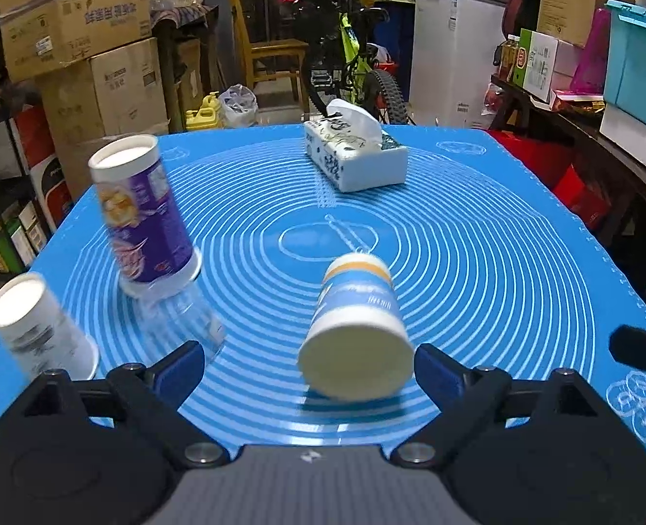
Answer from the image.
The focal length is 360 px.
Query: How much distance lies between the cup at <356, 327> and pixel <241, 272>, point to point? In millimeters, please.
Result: 158mm
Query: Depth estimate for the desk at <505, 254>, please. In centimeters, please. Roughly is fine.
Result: 34cm
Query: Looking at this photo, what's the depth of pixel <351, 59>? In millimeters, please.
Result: 1199mm
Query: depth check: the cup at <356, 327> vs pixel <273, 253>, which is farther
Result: pixel <273, 253>
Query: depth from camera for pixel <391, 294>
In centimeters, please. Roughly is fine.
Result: 23cm
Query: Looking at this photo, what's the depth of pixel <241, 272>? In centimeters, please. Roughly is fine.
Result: 32cm
